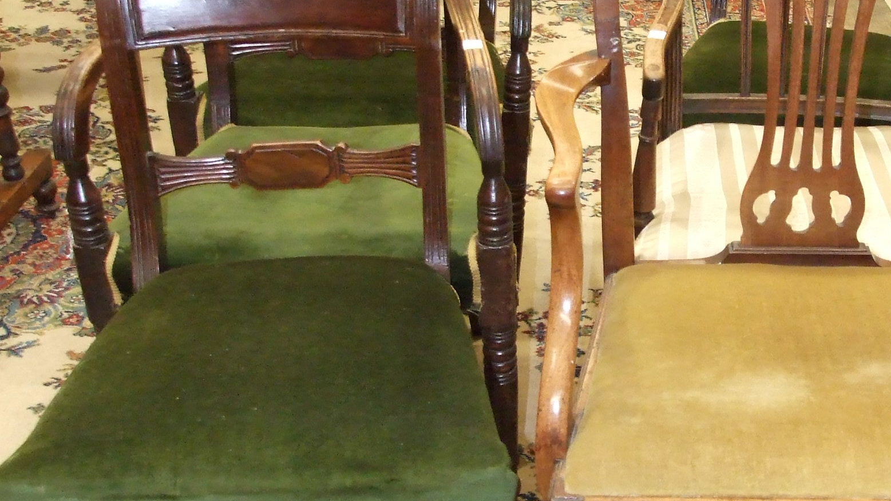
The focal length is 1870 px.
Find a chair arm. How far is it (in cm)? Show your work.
Pixel: (565, 258)
Endpoints: (546, 493), (571, 59)
Size in the image = sqrt((571 - 546)**2 + (493 - 59)**2) = 435 px
Real size ~ 39.1 cm
Depth = focal length * real size / size in the image = 1870 * 39.1 / 435 = 168.1 cm
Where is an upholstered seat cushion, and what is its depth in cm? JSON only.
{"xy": [830, 393], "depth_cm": 169.4}
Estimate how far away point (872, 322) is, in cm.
179.8
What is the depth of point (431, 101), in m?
1.905
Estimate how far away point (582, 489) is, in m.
1.621
